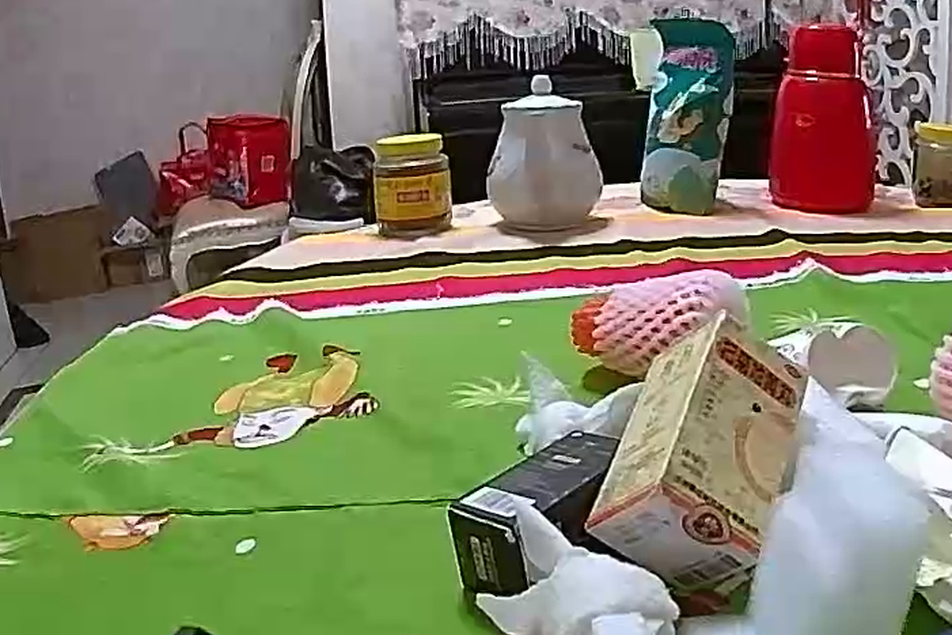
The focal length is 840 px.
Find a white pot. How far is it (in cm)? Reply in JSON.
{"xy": [542, 182], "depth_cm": 86.5}
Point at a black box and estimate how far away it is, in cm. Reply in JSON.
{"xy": [557, 477], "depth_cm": 34.0}
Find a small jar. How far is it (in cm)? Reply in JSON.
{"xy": [414, 201], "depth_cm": 90.5}
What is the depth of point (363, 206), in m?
2.496
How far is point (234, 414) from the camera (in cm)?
49.6
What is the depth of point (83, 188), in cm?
348.3
